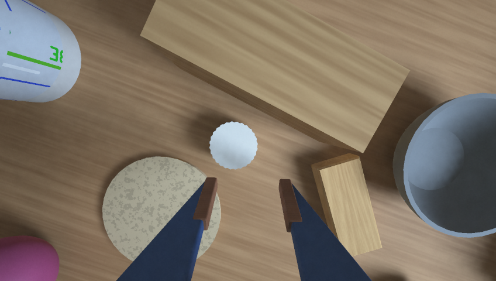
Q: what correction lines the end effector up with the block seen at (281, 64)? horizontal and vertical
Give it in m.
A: right 0.016 m, then up 0.070 m
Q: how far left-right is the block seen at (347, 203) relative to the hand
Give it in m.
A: right 0.072 m
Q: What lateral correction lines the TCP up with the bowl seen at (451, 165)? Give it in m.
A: right 0.160 m
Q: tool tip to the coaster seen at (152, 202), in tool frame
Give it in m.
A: left 0.075 m, then down 0.033 m, then forward 0.016 m
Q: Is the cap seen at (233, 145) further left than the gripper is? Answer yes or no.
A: yes
